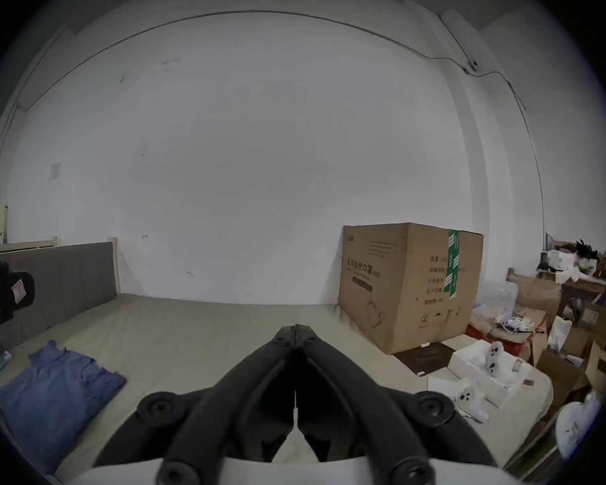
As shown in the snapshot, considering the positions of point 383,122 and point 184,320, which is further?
point 383,122

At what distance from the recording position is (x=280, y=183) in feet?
3.613

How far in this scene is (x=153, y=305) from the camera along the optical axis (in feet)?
2.750

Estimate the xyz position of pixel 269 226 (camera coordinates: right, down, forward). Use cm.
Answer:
(-19.3, -9.5, 110.5)

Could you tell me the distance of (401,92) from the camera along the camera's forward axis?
1.170 metres

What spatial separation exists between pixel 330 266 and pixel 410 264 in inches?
24.52

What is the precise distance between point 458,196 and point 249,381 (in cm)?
193.5

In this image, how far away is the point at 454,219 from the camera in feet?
4.364

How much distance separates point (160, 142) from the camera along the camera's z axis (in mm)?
934

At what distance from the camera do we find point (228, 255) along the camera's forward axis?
1.068m

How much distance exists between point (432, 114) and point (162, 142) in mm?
2135

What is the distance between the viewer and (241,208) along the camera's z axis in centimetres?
106.9

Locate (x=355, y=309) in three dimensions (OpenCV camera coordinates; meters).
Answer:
(0.272, 0.339, 0.940)

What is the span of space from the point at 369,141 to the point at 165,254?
150.6 cm

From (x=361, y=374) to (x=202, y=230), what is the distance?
114.8 cm

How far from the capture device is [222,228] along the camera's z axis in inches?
41.47

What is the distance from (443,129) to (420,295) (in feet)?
5.306

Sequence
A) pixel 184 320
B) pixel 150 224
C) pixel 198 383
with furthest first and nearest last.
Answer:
pixel 150 224 → pixel 184 320 → pixel 198 383

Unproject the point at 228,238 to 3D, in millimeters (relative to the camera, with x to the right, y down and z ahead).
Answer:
(-429, -27, 1063)

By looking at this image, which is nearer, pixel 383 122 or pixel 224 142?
pixel 224 142

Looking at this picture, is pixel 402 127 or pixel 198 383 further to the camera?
pixel 402 127

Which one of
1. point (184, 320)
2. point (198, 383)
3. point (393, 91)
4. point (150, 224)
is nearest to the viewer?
point (198, 383)

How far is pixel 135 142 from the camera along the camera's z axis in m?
0.890
